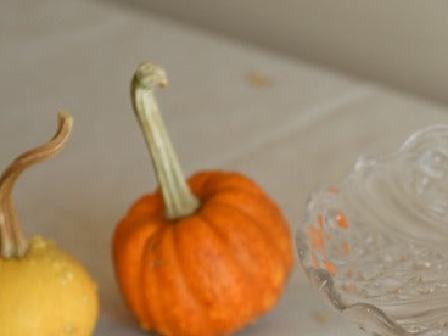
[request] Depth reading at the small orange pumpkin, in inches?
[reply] 42.2
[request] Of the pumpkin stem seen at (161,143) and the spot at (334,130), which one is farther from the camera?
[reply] spot at (334,130)
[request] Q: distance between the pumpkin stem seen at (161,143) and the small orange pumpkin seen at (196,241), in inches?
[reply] 1.8
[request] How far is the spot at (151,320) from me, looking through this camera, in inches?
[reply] 43.0
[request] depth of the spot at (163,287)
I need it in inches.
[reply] 42.4
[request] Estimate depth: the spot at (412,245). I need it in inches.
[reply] 42.1
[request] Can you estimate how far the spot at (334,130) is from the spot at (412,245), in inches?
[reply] 9.4
